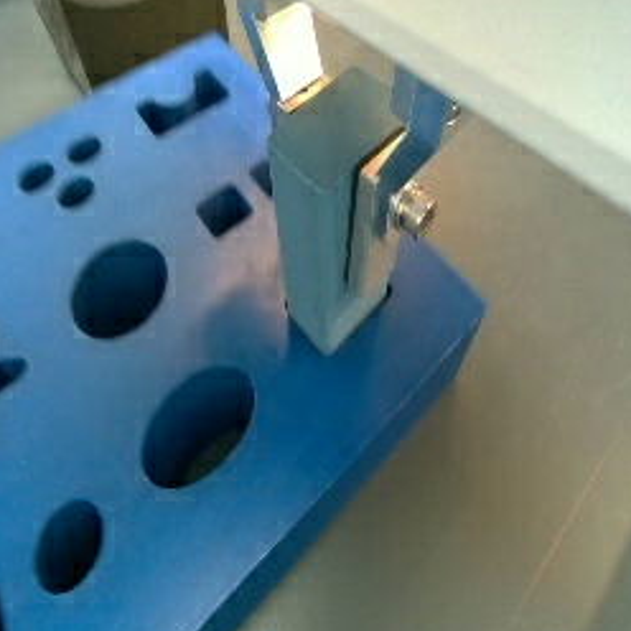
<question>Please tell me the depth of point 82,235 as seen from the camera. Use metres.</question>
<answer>about 0.188 m</answer>
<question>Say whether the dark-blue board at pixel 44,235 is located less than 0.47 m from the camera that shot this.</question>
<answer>yes</answer>
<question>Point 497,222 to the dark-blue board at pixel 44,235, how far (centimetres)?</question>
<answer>about 26.0 cm</answer>
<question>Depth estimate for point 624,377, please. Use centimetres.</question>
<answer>about 21.4 cm</answer>
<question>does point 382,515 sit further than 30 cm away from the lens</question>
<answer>no</answer>
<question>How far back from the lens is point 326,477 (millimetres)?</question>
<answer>about 140 mm</answer>
